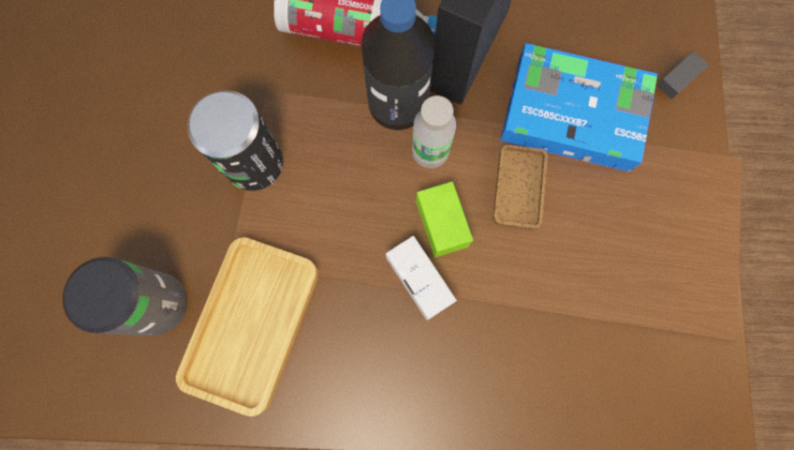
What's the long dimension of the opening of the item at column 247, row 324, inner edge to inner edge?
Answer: 0.15 m
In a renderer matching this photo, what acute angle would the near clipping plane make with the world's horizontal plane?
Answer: 12 deg
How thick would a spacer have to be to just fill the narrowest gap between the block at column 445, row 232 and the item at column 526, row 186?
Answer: 0.04 m
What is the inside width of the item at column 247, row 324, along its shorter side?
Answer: 0.08 m
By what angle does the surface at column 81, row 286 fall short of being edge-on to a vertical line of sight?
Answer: 90 deg
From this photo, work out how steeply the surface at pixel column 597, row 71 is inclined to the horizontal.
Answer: 0 deg
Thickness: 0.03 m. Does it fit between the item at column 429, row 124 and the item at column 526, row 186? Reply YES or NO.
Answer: YES
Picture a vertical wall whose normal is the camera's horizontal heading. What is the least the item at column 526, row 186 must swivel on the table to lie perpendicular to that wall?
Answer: 8 deg
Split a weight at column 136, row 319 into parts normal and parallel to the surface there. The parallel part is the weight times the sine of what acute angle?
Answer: 90 deg
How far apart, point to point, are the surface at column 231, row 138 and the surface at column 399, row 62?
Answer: 0.17 m
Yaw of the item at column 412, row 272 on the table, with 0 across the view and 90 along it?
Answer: 57 deg
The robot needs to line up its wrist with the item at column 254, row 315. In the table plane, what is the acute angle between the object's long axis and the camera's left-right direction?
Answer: 71 deg
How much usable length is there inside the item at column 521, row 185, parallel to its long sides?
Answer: 0.08 m
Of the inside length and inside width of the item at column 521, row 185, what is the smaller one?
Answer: 0.05 m
